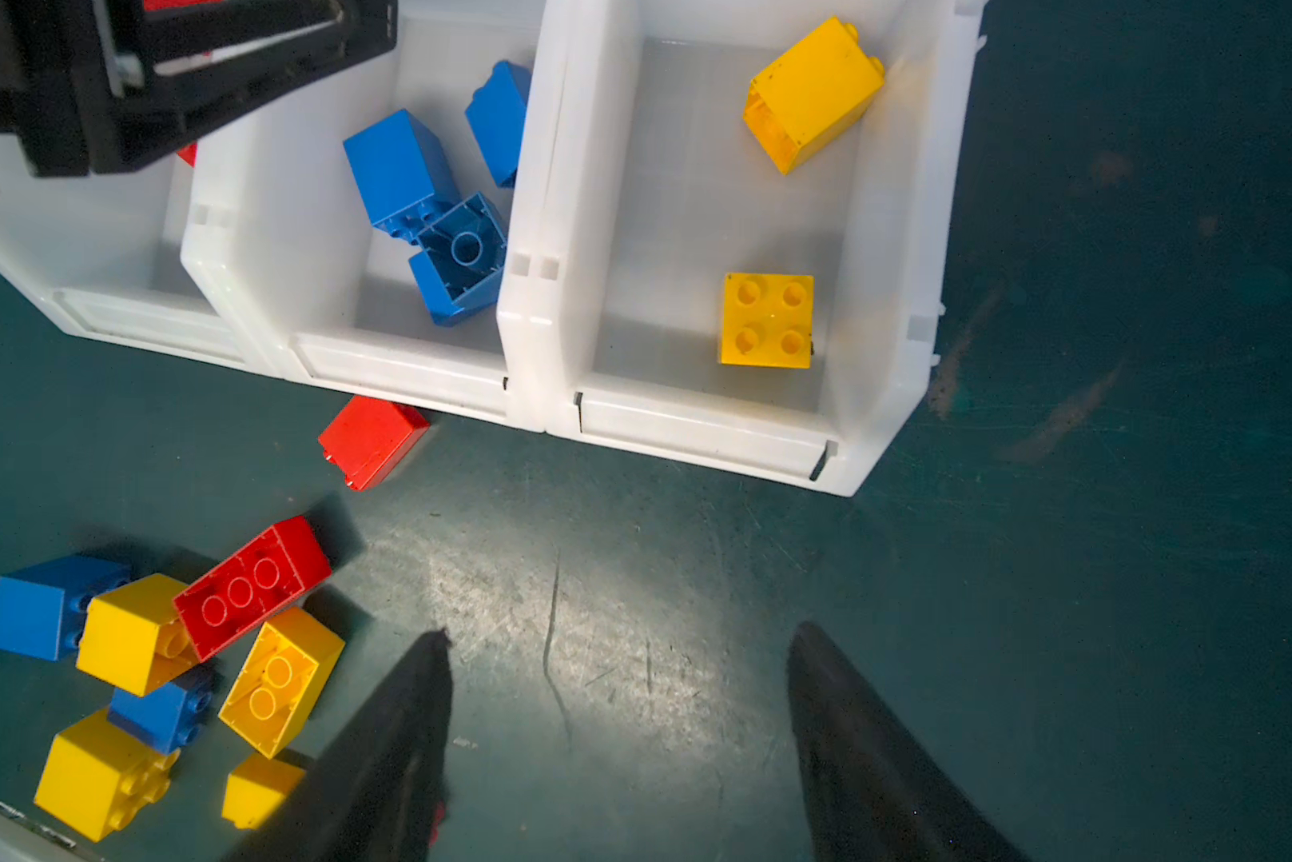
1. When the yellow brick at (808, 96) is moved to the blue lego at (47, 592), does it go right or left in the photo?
left
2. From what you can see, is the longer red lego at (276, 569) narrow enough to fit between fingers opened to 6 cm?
Yes.
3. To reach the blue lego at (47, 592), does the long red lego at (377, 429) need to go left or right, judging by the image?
left
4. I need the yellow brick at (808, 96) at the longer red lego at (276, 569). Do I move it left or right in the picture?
left
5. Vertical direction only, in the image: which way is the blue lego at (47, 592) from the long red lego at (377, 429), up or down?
down
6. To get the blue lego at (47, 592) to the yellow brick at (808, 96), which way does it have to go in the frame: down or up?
up
